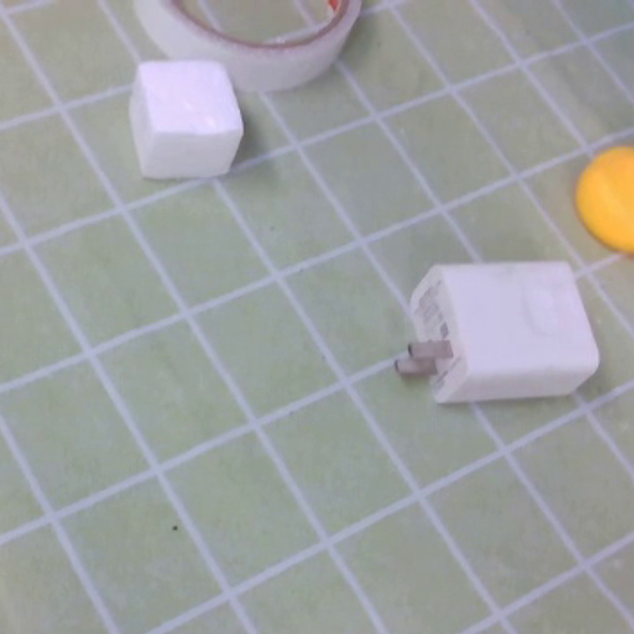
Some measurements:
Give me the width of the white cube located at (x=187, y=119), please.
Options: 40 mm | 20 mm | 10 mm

40 mm

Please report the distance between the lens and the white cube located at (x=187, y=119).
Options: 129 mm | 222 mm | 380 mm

380 mm

